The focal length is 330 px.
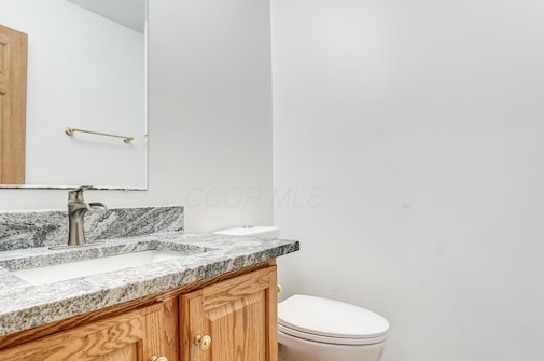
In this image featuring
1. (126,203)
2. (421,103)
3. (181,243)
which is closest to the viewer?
(181,243)

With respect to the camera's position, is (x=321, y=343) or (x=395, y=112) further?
(x=395, y=112)

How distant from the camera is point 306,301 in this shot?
150 cm

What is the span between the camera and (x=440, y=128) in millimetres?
1531

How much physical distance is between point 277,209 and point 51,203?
1210mm

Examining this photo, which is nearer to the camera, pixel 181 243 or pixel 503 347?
pixel 181 243

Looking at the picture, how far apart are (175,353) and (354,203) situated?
1.25m

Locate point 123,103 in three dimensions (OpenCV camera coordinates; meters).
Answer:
(-0.56, -0.29, 1.23)

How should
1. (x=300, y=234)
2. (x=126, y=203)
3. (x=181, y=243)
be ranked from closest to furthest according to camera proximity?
(x=181, y=243) → (x=126, y=203) → (x=300, y=234)

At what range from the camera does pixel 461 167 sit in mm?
1483

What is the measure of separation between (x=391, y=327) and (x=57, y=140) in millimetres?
1626

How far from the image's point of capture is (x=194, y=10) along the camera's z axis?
1535 millimetres

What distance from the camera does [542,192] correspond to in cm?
134

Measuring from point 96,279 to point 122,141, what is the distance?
767 mm

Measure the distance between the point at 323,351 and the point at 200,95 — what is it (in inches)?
46.8

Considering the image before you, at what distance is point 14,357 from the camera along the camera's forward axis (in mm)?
432

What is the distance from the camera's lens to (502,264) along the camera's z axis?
140 centimetres

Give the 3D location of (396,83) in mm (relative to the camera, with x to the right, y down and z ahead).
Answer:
(589, -457, 1634)

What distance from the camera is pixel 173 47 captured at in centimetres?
143

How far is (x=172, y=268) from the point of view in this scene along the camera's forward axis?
656 mm

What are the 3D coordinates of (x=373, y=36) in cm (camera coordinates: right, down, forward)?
(49, -71, 170)

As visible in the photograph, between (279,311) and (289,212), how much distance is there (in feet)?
2.22
